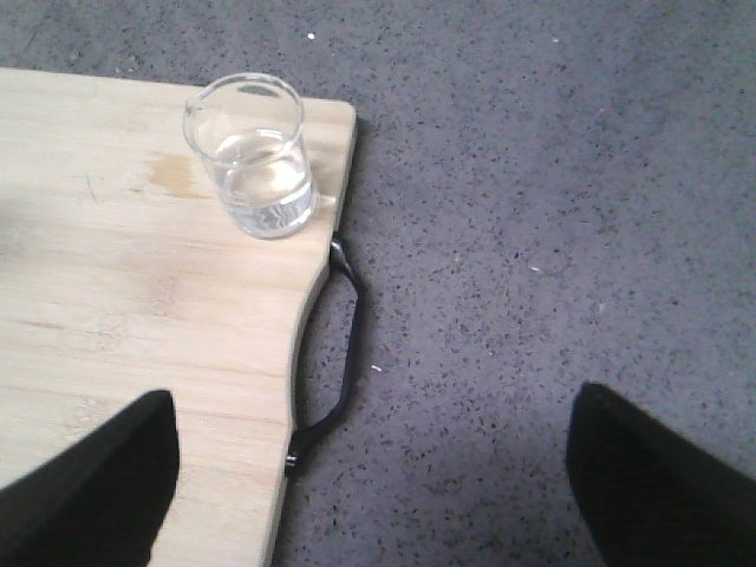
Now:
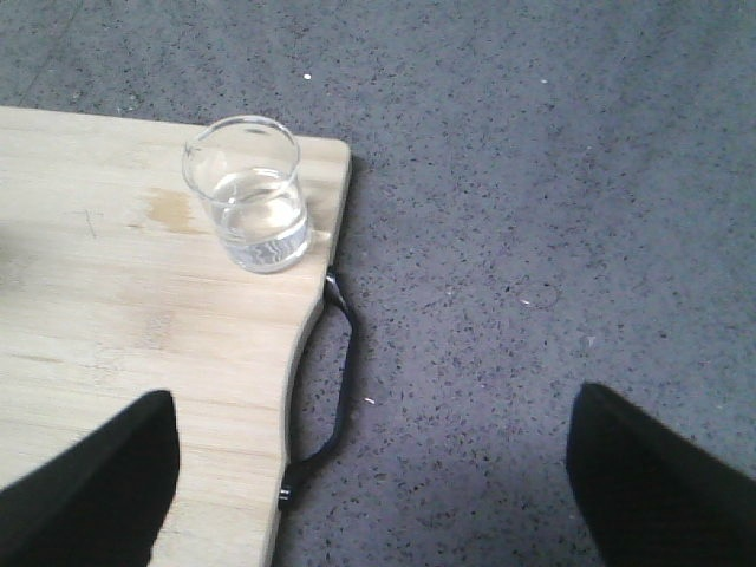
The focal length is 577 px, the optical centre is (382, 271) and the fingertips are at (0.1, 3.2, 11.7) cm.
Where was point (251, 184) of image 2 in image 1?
[254, 147]
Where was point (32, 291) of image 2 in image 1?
[33, 256]
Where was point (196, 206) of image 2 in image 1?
[198, 169]
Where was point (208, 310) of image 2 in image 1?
[212, 276]
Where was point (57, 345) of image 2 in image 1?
[60, 311]
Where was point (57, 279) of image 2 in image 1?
[58, 244]
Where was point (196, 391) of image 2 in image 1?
[202, 358]
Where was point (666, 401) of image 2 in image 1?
[677, 368]
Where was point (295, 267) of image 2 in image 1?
[300, 232]
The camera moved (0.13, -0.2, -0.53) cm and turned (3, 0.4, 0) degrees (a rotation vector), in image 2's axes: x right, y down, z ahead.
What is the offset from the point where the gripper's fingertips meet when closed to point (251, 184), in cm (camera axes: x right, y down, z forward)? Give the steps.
Same point in image 1: (254, 147)
Lens distortion: small
With the camera's turn undone = (254, 147) rotated by (-3, -0.4, 0) degrees = (251, 178)
Disparity in y = 178 - 184 = -6 px, too small to triangulate
Depth by eye ≈ 27.0 cm
Right of the camera = (x - centre x) * depth / focal length = (251 - 382) * 27.0 / 577 = -6.1 cm
Down from the camera = (y - centre y) * depth / focal length = (184 - 271) * 27.0 / 577 = -4.1 cm
From the fingertips = (right, down, depth) - fingertips = (-6.1, -4.1, 27.0) - (0.1, 3.2, 11.7) = (-6.2, -7.3, 15.3) cm
Is that point where the fingertips would close? no
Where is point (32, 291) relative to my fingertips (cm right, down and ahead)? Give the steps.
Same point in image 1: (33, 256)
Lens distortion: small
With the camera's turn undone = (33, 256) rotated by (-3, -0.4, 0) degrees = (27, 286)
Disparity in x = 27 - 32 = -5 px, too small to triangulate
Depth by eye ≈ 27.9 cm
Right of the camera ≈ -16.7 cm
Down from the camera ≈ 1.0 cm
From the fingertips = (right, down, depth) - fingertips = (-16.7, 1.0, 27.9) - (0.1, 3.2, 11.7) = (-16.8, -2.2, 16.2) cm
Is that point where the fingertips would close? no
